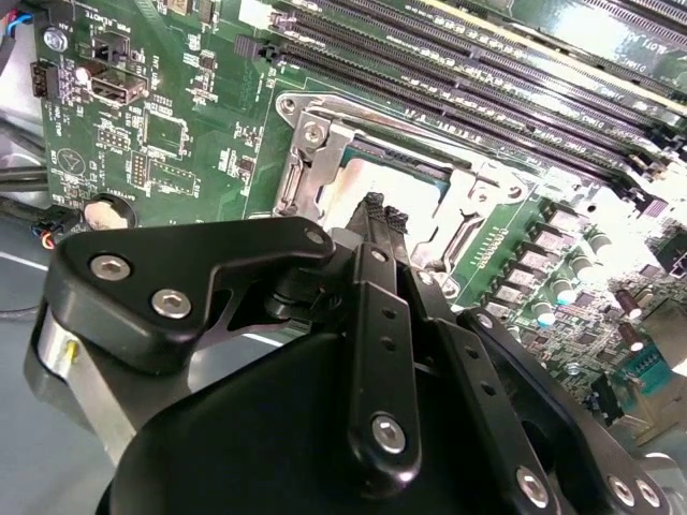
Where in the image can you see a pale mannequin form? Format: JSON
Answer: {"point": null}
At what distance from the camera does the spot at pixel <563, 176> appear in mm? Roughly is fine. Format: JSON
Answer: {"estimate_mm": 163}
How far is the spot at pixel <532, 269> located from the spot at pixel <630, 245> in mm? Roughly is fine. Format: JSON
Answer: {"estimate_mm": 40}
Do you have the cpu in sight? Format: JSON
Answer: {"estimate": true}
